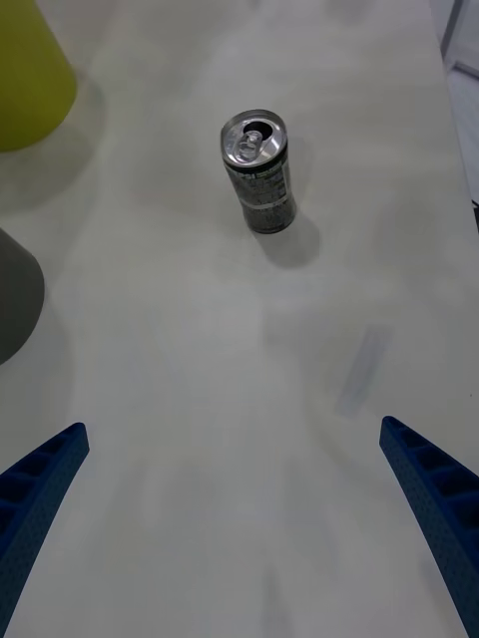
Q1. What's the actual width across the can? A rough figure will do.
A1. It measures about 5 centimetres.

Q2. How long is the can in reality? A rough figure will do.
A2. I make the can about 11 centimetres.

